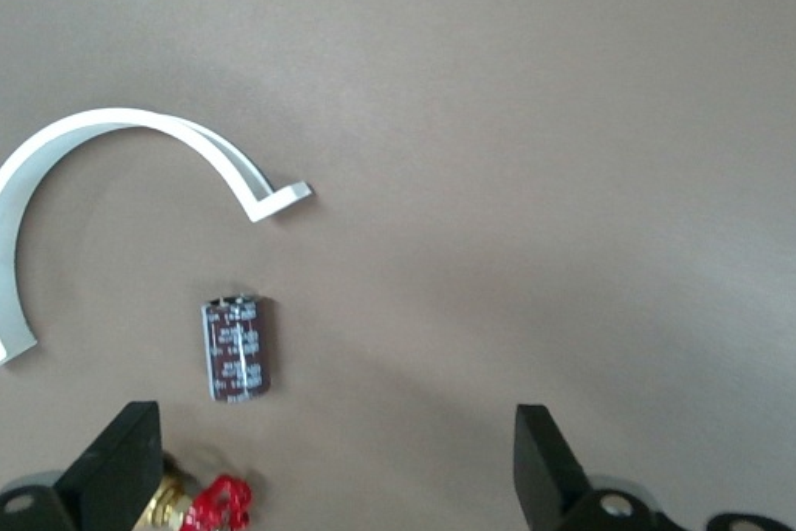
> Do you know how far the fingertips are from the white curved clip, in millimetres?
232 mm
> What is the separation between the fingertips and the capacitor, in millimetres?
137 mm
